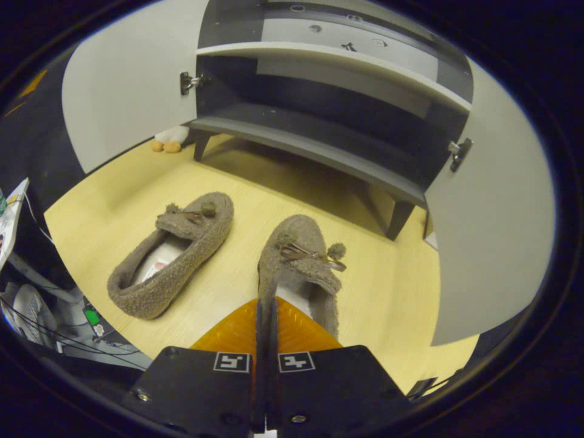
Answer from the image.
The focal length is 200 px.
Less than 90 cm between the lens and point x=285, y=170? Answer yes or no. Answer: yes
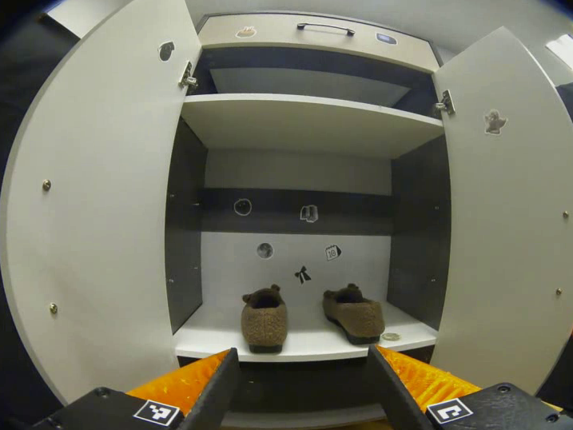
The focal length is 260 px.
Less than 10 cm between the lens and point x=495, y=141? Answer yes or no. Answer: no
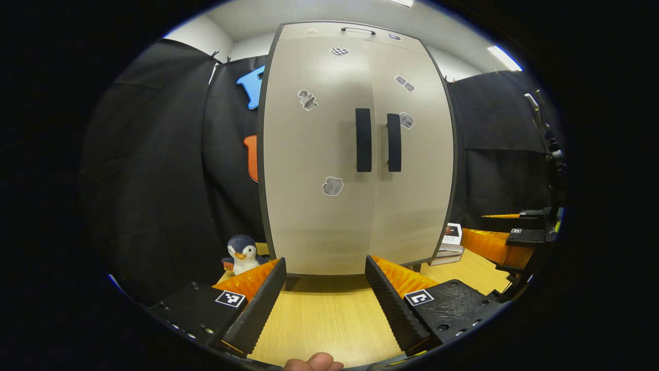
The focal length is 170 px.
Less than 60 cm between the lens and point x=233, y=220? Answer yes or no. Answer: no
